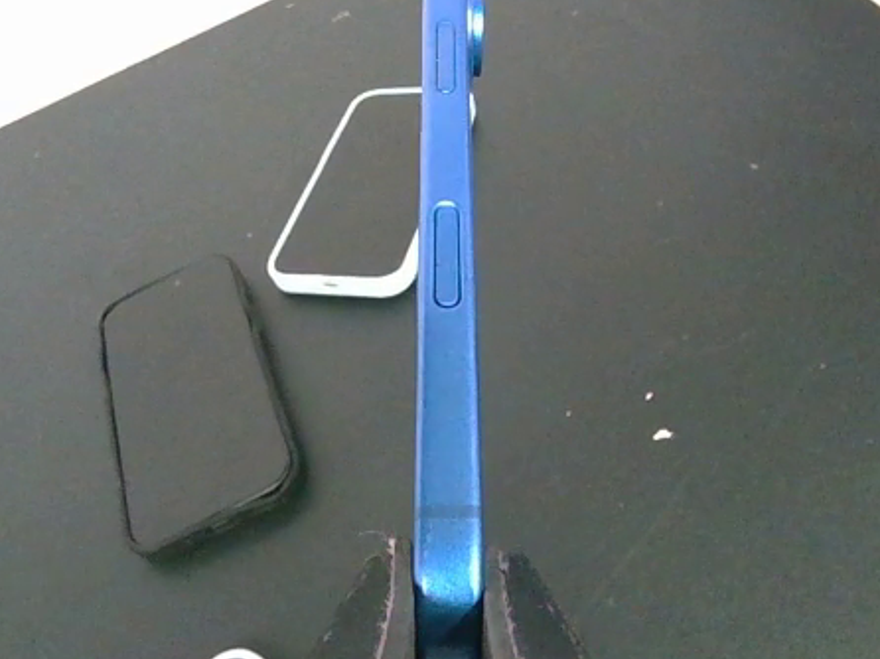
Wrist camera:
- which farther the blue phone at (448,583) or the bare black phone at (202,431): bare black phone
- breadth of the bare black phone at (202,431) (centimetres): 7.5
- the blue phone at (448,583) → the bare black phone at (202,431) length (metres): 0.261
